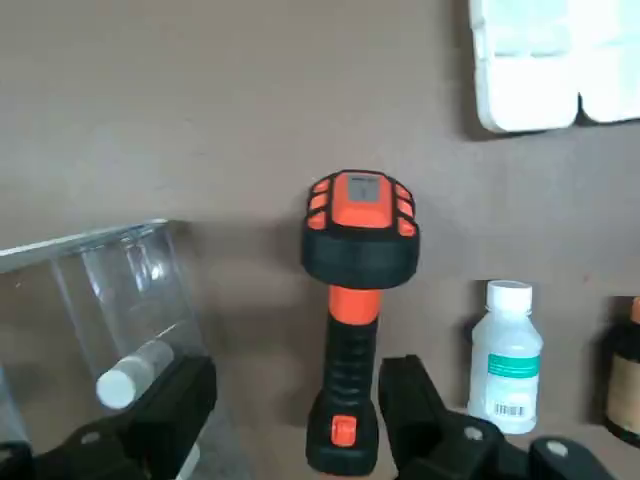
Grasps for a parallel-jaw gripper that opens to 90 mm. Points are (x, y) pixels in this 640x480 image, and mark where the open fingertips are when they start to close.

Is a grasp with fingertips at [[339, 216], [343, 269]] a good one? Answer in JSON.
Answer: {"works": false, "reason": "too_narrow"}

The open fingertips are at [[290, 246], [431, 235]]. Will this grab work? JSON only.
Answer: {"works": true}

